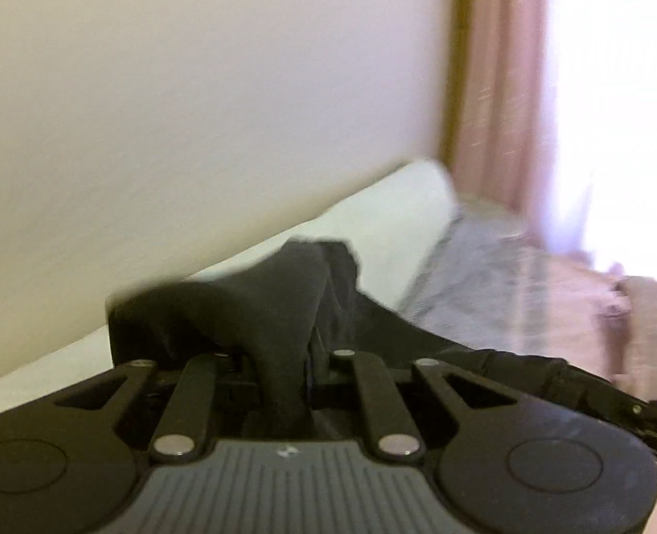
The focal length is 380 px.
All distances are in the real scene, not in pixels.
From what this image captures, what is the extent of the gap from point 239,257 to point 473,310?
617 millimetres

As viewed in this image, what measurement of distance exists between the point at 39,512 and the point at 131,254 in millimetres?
459

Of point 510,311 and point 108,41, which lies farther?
point 510,311

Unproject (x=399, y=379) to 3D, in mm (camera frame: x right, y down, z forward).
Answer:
(19, 29, 95)

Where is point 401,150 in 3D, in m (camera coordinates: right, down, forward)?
(0.220, -0.338, 1.060)

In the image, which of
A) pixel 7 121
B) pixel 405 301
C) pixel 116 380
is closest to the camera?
pixel 116 380

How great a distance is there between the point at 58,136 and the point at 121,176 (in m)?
0.10

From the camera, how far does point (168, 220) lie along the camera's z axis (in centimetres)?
47.7

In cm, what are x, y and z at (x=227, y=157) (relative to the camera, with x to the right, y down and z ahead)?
(-14.9, -16.4, 53.3)

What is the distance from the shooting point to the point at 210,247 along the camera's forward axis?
55.5 centimetres

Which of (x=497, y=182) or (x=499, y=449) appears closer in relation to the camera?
(x=499, y=449)

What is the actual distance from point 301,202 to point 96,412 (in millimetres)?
683

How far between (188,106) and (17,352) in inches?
15.17

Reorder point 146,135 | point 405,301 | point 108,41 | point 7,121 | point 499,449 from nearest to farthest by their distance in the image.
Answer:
point 499,449
point 7,121
point 108,41
point 146,135
point 405,301

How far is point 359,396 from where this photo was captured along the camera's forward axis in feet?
0.27

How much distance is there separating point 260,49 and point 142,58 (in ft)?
0.70

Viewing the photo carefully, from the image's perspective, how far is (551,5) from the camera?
1166mm

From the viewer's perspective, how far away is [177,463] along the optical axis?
5.6 centimetres

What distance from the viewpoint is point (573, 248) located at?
1.51 metres

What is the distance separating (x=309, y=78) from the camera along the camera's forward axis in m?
0.64

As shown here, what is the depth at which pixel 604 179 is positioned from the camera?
1.33 meters

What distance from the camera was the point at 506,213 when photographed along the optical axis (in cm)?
153.6

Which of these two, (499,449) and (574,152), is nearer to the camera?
(499,449)
